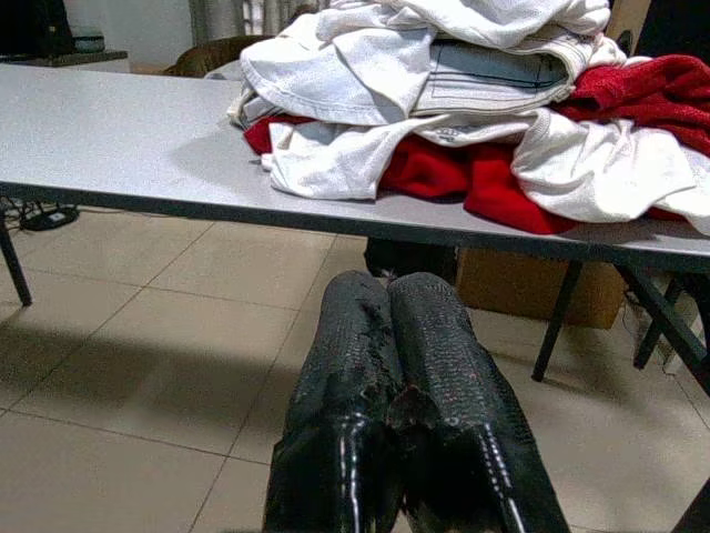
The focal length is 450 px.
1. Find the distance between the spot at column 22, row 187 and the camera.
A) 79.0 cm
B) 41.3 cm
B) 41.3 cm
2. distance camera the spot at column 113, row 413
A) 302.1 cm
B) 175.0 cm
C) 101.4 cm
C) 101.4 cm
3. I want to know how far the spot at column 452, row 98 is from the camera.
A) 71.9 cm
B) 18.9 cm
C) 36.9 cm
D) 9.7 cm
C) 36.9 cm
4. What depth would a depth sensor at the camera report for the spot at column 407, row 200?
A) 71.4 cm
B) 40.9 cm
B) 40.9 cm
5. I need to know which of the spot at column 200, row 149 and the spot at column 416, row 118 is farther from the camera.
A) the spot at column 416, row 118
B) the spot at column 200, row 149
B) the spot at column 200, row 149
6. Depth to the spot at column 99, row 432, please.
A) 96.8 cm
B) 48.3 cm
C) 24.1 cm
A) 96.8 cm
7. how far apart the spot at column 200, row 149 and the spot at column 99, row 432
A) 146.7 cm
B) 77.6 cm
B) 77.6 cm
